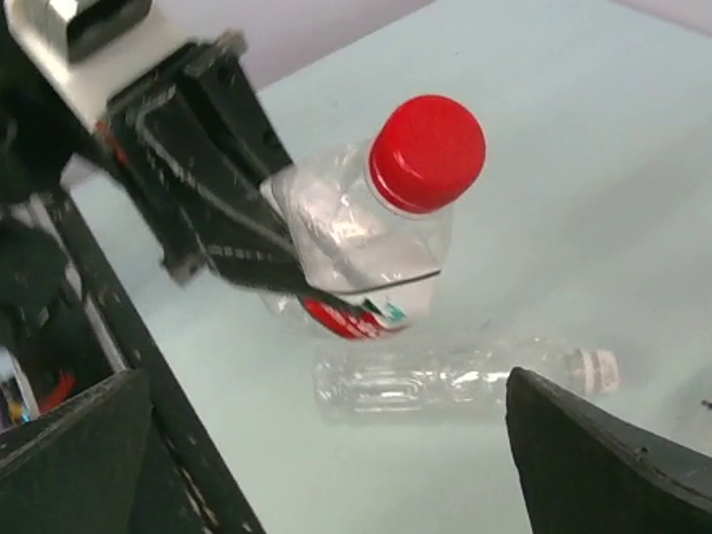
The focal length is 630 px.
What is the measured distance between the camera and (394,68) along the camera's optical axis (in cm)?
82.0

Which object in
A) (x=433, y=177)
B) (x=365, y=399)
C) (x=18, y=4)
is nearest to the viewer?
(x=433, y=177)

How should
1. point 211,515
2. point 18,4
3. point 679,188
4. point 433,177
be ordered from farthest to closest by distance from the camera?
1. point 679,188
2. point 211,515
3. point 18,4
4. point 433,177

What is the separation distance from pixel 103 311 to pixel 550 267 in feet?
1.403

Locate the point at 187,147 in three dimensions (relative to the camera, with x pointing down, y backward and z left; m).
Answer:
(-0.048, -0.254, 0.068)

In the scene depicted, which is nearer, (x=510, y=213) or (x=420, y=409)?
(x=420, y=409)

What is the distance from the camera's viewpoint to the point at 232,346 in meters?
0.558

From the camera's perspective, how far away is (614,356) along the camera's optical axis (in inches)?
19.18

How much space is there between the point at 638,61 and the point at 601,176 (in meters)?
0.203

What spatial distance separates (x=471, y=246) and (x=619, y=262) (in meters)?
0.127

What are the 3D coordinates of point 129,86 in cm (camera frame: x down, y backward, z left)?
(-7.3, -25.4, 9.1)

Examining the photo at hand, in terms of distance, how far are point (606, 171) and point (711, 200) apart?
3.76 inches

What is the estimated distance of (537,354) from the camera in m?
0.498

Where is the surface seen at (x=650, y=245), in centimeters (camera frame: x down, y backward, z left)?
(-1.8, -55.6, -25.5)

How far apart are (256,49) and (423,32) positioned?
0.744 feet

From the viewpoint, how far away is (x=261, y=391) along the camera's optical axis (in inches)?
20.47

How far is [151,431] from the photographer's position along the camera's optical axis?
1.648 feet

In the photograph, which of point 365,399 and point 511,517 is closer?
point 511,517

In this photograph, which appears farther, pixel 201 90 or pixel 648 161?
pixel 648 161

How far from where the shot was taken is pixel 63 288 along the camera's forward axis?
22.16 inches

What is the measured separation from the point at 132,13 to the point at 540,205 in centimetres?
45.3

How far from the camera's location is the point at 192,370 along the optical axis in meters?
0.547

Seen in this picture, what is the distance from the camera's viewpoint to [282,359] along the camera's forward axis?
21.20 inches
